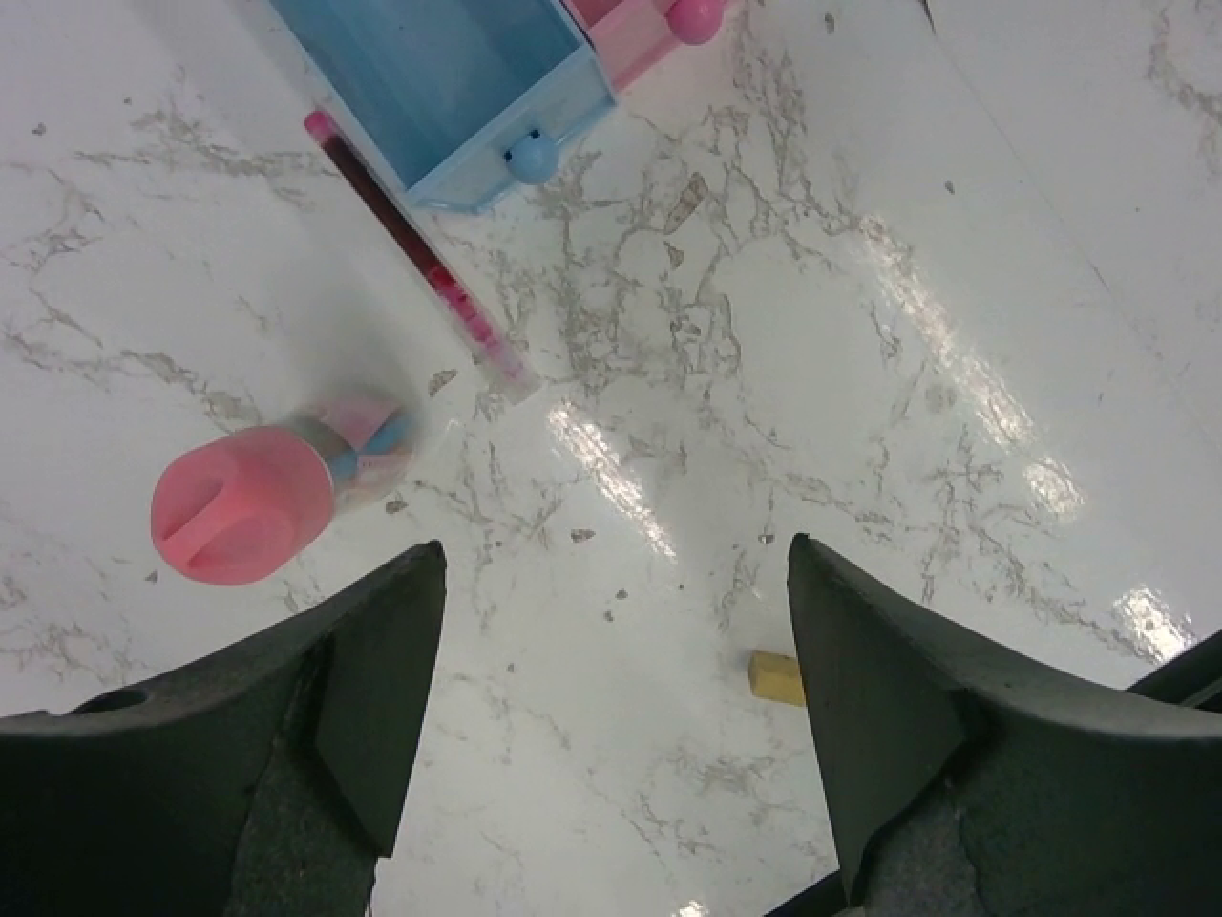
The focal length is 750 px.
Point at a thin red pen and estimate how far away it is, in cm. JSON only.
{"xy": [485, 339], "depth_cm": 31.2}
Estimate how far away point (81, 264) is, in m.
0.319
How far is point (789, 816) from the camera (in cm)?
36.8
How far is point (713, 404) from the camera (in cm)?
32.2
